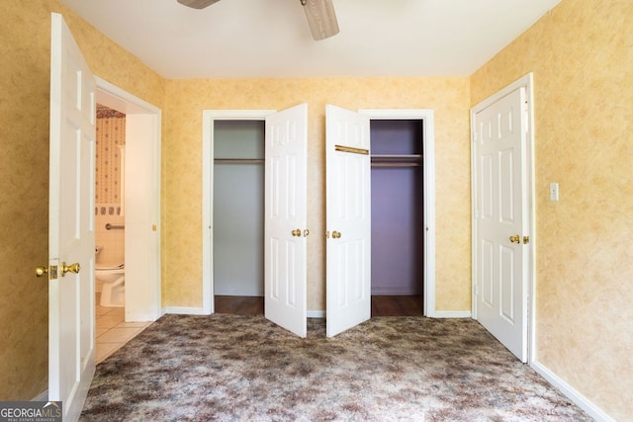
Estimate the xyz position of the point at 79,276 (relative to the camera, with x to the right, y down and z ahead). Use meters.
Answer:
(-1.33, 0.37, 1.59)

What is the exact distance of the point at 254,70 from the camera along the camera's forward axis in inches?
112

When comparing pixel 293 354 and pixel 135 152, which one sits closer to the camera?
pixel 293 354

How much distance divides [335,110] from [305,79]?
70 centimetres

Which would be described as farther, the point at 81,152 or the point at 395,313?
the point at 395,313

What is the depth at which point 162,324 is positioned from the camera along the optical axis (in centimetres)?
280

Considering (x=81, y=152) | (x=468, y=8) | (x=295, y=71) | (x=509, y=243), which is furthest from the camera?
(x=295, y=71)

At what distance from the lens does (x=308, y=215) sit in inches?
118

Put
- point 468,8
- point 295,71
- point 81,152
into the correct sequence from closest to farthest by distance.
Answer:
point 81,152 → point 468,8 → point 295,71

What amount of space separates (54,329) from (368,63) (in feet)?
9.52

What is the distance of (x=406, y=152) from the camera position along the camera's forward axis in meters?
3.81

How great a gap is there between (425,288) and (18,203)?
3.26m

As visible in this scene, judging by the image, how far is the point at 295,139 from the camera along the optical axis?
103 inches

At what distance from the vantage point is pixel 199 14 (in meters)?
1.98

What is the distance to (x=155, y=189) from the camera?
2.90 meters

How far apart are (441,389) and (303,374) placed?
91 cm

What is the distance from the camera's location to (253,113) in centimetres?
301

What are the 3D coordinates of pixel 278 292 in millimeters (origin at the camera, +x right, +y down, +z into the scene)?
(-373, 795, 2785)

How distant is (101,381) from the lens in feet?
6.22

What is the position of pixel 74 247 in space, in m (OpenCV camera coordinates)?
(-1.28, 0.19, 1.50)

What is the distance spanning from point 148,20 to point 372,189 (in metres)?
2.86

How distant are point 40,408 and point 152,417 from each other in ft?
1.67

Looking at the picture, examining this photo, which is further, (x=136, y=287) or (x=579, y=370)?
(x=136, y=287)
